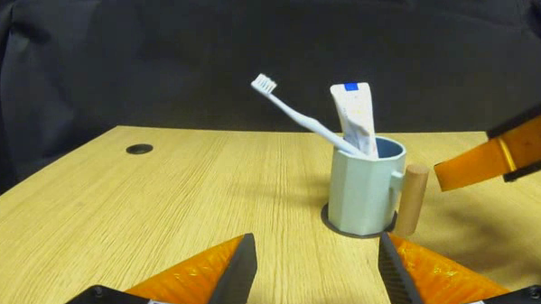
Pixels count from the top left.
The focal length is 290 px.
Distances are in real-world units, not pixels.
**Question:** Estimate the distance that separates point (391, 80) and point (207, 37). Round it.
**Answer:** 38 cm

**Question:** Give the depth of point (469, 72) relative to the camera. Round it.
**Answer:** 51 cm

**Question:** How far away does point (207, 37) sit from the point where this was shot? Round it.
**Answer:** 49 cm

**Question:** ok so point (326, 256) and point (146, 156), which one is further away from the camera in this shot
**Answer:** point (146, 156)

